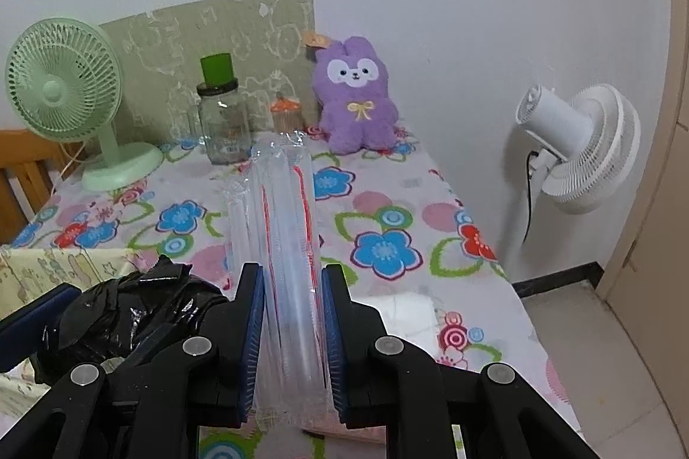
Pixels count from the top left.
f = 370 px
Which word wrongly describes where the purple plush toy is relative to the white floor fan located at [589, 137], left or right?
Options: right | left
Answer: right
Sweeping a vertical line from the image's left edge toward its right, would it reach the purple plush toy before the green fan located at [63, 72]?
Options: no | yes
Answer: no
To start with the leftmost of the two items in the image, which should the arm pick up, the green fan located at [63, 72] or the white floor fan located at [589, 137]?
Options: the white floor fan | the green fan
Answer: the green fan
